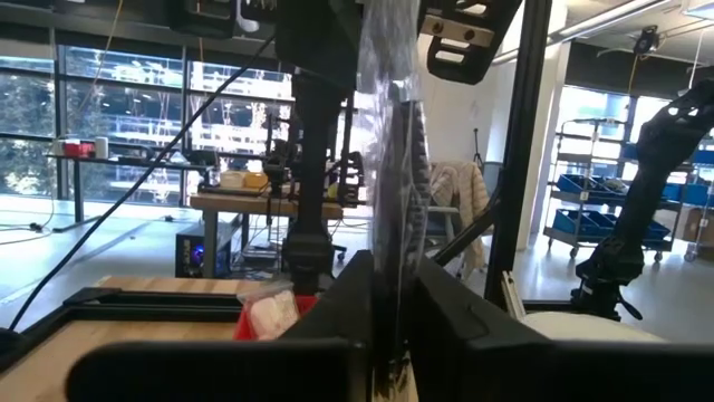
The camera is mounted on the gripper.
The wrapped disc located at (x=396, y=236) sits 0.08 meters from the camera.
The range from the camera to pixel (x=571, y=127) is 4.81 meters.
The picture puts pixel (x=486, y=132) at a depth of 4.42 meters.
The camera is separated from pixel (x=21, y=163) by 4.09 meters.
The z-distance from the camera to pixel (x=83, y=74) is 4.13 meters.
